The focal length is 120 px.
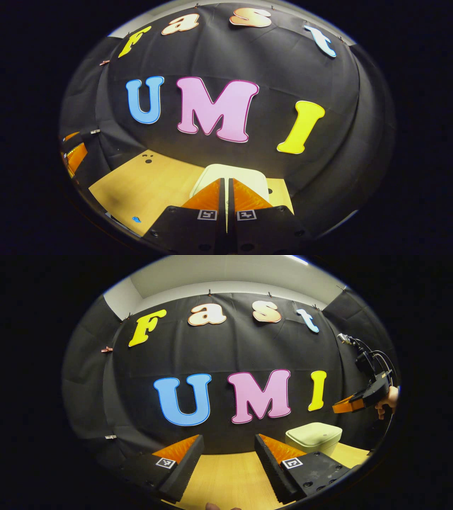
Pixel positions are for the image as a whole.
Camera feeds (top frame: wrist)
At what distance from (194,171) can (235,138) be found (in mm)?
407

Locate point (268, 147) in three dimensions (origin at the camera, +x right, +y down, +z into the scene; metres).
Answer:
(0.196, 0.082, 0.509)

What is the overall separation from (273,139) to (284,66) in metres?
0.359

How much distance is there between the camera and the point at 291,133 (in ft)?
1.473

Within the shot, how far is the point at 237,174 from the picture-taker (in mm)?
347

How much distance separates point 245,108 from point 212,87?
0.535 ft

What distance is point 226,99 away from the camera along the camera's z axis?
1.420 ft

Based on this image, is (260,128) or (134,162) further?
(134,162)

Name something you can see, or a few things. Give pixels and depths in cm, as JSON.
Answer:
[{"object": "wooden table", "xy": [152, 184], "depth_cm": 48.2}, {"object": "bin lid", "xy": [244, 173], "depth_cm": 35.1}]

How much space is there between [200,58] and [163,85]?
22.6 cm

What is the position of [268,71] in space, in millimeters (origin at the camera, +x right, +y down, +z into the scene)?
(161, -260, 358)

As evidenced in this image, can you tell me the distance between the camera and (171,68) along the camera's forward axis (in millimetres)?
396

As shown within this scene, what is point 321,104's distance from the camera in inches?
14.11

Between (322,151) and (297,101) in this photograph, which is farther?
(322,151)

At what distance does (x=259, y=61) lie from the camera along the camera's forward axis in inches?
13.61

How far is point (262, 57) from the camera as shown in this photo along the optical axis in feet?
1.101

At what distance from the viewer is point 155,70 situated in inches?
15.64

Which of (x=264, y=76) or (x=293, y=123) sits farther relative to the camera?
(x=293, y=123)
